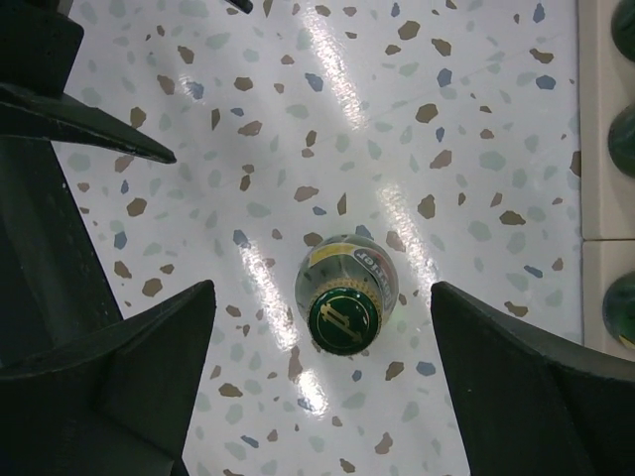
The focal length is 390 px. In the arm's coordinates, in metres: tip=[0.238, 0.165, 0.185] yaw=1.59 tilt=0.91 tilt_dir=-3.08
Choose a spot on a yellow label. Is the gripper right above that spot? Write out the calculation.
Yellow label: pixel (338, 248)
Going straight down, the gripper lands at: (321, 290)
Offset right in the image ≈ 0.005 m
Offset up in the image ≈ 0.018 m
Image right, in the arm's axes = (cos(yaw), sin(yaw)) = (cos(1.59), sin(1.59)) = (-0.019, 1.000)
Image up, in the arm's axes = (-sin(yaw), cos(yaw)) = (-1.000, -0.019)
Move = offset right × image right + offset up × image up = 0.005 × (-0.019, 1.000) + 0.018 × (-1.000, -0.019) = (-0.018, 0.005) m
Target = tip + move = (0.238, 0.165) + (-0.018, 0.005) = (0.220, 0.170) m
Length of the move = √((-0.018)² + 0.005²) = 0.019 m
Lined up (within 0.02 m)? 0.019 < 0.02, so yes
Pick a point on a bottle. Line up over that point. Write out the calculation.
Bottle: pixel (618, 306)
Going straight down, the gripper lands at: (321, 290)
Offset right in the image ≈ 0.200 m
Offset up in the image ≈ -0.022 m
Image right, in the arm's axes = (cos(yaw), sin(yaw)) = (cos(1.59), sin(1.59)) = (-0.019, 1.000)
Image up, in the arm's axes = (-sin(yaw), cos(yaw)) = (-1.000, -0.019)
Move = offset right × image right + offset up × image up = 0.200 × (-0.019, 1.000) + (-0.022) × (-1.000, -0.019) = (0.018, 0.200) m
Target = tip + move = (0.238, 0.165) + (0.018, 0.200) = (0.256, 0.365) m
Length of the move = √(0.018² + 0.200²) = 0.201 m
Already lined up (within 0.02 m)? 0.201 ≥ 0.02, so no
